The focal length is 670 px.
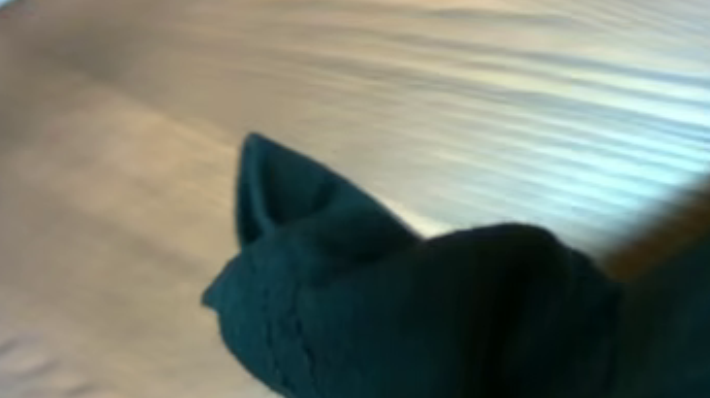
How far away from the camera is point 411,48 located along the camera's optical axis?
14.21 inches

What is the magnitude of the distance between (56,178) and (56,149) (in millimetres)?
18

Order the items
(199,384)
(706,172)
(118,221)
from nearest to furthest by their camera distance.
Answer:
(706,172) → (199,384) → (118,221)

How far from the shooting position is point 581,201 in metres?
0.322

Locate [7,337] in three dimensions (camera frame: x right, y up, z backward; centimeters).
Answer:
(-21.0, -8.5, -42.8)

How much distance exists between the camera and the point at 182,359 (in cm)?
38.6

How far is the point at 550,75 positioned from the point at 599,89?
26 millimetres

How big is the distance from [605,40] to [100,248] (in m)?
0.306

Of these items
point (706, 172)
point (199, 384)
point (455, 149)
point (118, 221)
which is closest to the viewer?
point (706, 172)

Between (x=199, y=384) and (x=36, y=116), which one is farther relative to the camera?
(x=36, y=116)

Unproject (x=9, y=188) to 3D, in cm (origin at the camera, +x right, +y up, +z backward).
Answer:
(-21.0, 0.5, -43.8)

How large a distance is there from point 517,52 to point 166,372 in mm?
262

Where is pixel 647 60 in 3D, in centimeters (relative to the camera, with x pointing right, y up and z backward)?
(14.3, 6.8, -31.9)

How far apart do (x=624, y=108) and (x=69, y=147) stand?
320 mm

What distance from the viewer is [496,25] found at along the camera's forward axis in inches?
13.65

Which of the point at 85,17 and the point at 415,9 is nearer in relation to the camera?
the point at 415,9

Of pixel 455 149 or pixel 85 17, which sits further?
pixel 85 17

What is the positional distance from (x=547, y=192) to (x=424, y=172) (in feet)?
0.213

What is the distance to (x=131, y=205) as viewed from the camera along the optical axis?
0.408m

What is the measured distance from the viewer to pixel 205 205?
0.392m

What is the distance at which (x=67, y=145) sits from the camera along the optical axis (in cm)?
42.7

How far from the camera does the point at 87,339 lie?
40.9 centimetres

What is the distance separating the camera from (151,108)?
16.15 inches
